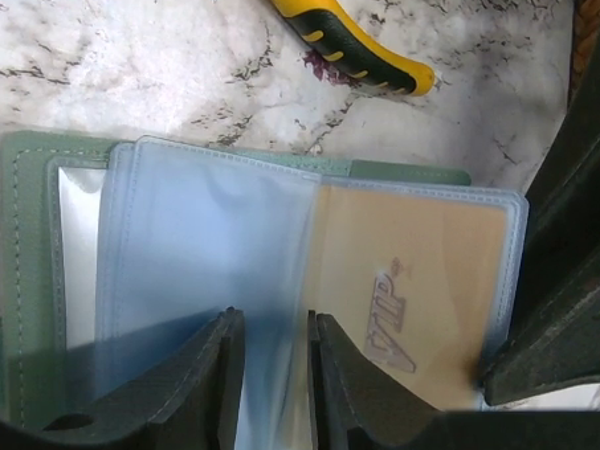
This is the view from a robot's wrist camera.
The scene depth at the spot at pixel (x=366, y=119) is 7.1 in.
The scene depth at the spot at pixel (x=13, y=376) is 4.5 in.
The scene depth at the spot at pixel (x=310, y=97) is 6.5 in.
The scene depth at the spot at pixel (x=65, y=275) is 4.7 in.
The scene depth at the spot at pixel (x=43, y=109) is 4.6 in.
The scene depth at the spot at pixel (x=282, y=95) is 6.2 in.
